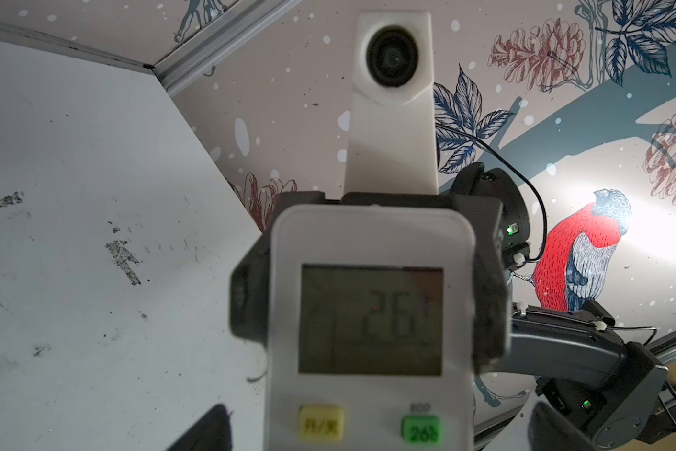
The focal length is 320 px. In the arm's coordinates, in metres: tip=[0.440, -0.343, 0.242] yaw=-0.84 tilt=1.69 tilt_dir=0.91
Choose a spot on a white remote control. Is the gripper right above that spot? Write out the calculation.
White remote control: at (381, 405)
Going straight down, the gripper lands: below the picture
Error right in the picture ≈ -0.009 m
Error up in the picture ≈ -0.009 m, after correcting for the viewing angle (in raw pixels, the point is above the landing spot)
Picture right, in the arm's axes = (cos(yaw), sin(yaw)) = (cos(-0.84), sin(-0.84)) = (0.667, -0.745)
Picture up, in the arm's axes = (-sin(yaw), cos(yaw)) = (0.745, 0.667)
Move = error right * picture right + error up * picture up = -0.009 * (0.667, -0.745) + (-0.009) * (0.745, 0.667) = (-0.013, 0.001) m
Target = tip + move = (0.440, -0.343) + (-0.013, 0.001) = (0.427, -0.342) m
Distance to move = sqrt((-0.013)^2 + 0.001^2) = 0.013 m
Lined up (within 0.02 m)? 0.013 < 0.02, so yes
